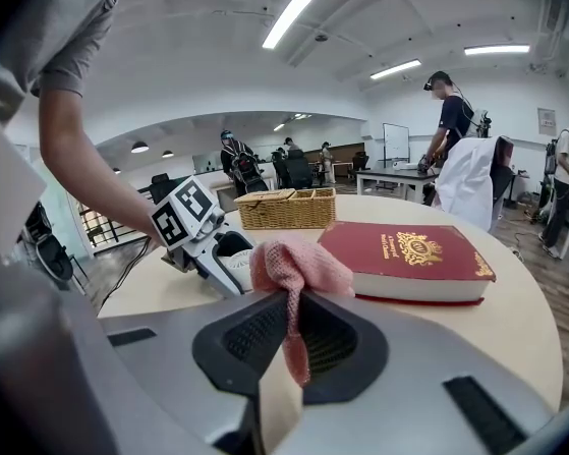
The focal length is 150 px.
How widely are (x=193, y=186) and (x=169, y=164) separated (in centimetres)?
527.2

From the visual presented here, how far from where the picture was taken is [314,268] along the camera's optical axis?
0.106 meters

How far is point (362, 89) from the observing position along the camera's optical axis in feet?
10.706

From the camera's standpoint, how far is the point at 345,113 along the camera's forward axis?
3.514 meters

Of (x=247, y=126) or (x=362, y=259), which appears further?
(x=247, y=126)

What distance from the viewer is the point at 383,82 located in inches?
108.64

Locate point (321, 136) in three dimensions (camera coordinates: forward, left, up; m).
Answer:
(4.990, -1.316, 3.332)

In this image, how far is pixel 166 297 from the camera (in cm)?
25.5

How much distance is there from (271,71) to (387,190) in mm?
4090

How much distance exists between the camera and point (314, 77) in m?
2.850

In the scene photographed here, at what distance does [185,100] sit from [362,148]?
200.48 inches

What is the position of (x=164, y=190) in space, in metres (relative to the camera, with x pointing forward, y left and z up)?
(2.566, 2.355, 0.665)

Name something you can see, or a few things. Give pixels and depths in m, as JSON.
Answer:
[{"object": "pink cloth", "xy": [296, 267], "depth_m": 0.107}]

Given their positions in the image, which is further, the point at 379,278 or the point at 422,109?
the point at 422,109

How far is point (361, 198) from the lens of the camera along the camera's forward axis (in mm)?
644

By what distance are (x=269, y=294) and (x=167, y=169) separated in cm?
549.3

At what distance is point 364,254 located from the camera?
216 millimetres

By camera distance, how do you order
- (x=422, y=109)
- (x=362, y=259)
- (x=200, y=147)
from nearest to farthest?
1. (x=362, y=259)
2. (x=422, y=109)
3. (x=200, y=147)
